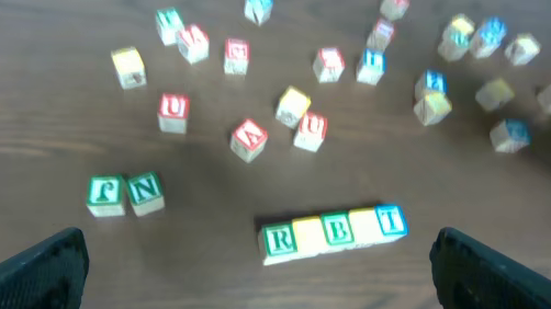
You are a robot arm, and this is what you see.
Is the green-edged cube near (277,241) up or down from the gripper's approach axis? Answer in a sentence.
For pointing at the green-edged cube near (277,241), the required vertical shift in gripper coordinates is down.

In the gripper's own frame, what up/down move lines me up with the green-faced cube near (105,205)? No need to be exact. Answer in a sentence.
The gripper's vertical error to the green-faced cube near (105,205), expressed in its own frame, is 14 centimeters down.

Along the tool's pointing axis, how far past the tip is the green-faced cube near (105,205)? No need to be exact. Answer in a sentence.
The remaining forward travel before the fingers are even with the green-faced cube near (105,205) is 19 centimeters.

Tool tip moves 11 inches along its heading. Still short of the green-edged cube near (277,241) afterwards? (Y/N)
N.

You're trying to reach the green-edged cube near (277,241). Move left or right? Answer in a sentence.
Aligning the TCP with the green-edged cube near (277,241) requires a shift to the right.

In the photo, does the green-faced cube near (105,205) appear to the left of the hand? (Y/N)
Y.

